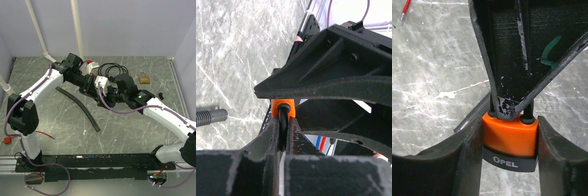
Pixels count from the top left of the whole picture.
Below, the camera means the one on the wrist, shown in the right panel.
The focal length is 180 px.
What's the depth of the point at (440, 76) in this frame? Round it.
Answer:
roughly 36 centimetres
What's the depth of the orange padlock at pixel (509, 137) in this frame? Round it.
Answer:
roughly 13 centimetres
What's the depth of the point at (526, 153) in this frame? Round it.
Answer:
roughly 13 centimetres
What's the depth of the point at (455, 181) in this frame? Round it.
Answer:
roughly 8 centimetres
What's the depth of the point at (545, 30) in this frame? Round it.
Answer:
roughly 8 centimetres
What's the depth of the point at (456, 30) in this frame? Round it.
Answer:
roughly 36 centimetres
